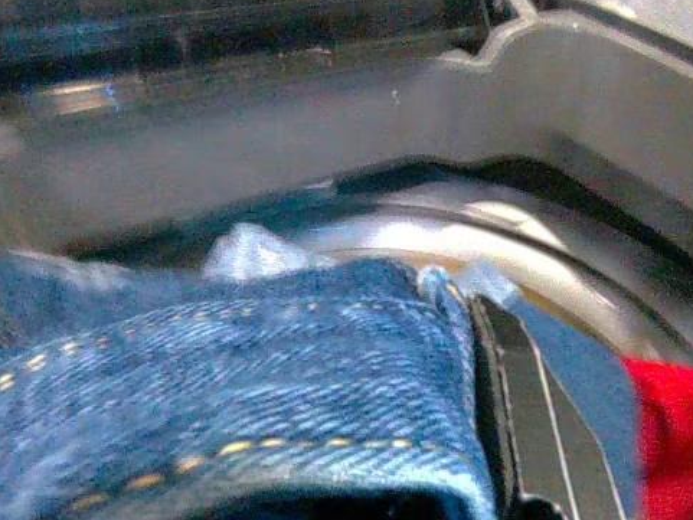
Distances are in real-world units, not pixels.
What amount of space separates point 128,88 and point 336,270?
8.36 inches

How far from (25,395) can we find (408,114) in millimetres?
305

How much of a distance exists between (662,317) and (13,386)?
1.202 feet

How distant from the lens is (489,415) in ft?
0.24

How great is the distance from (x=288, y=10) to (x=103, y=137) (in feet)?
0.36

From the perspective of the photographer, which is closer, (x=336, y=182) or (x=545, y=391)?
(x=545, y=391)

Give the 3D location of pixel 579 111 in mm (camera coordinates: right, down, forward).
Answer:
(141, -89, 343)

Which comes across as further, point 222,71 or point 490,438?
point 222,71

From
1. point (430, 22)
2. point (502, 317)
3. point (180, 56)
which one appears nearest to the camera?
point (502, 317)

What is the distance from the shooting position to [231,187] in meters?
0.32

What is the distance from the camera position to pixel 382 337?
0.07 meters

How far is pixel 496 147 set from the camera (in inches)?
14.57

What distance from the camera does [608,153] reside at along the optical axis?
33.9 cm

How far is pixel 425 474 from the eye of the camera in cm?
6.1

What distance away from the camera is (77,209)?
0.919ft

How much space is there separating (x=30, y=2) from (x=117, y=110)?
0.05m

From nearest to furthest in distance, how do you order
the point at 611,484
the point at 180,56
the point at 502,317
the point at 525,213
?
1. the point at 611,484
2. the point at 502,317
3. the point at 180,56
4. the point at 525,213

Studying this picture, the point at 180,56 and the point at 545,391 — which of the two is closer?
the point at 545,391

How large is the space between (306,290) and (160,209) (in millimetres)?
238

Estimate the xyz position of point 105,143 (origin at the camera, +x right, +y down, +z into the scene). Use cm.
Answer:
(-11.0, -5.4, 27.2)

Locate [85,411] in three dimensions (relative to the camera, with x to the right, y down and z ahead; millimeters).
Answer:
(-28, 16, 64)

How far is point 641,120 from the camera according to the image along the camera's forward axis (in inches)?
12.48

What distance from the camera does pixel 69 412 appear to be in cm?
6.4
